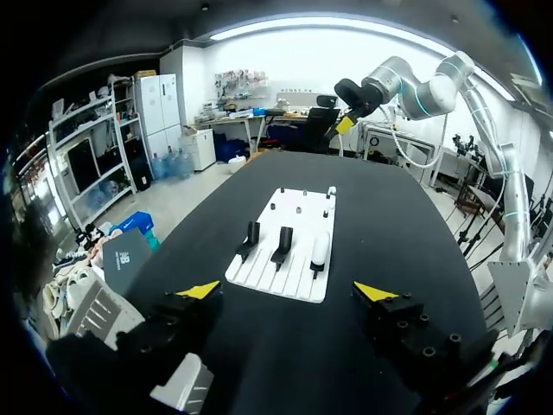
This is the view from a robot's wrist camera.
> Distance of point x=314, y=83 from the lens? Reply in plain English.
In this image, the depth of point x=314, y=83 is roughly 7.9ft.
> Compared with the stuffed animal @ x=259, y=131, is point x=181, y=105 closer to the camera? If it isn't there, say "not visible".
not visible
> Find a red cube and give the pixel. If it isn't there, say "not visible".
not visible
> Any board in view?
yep
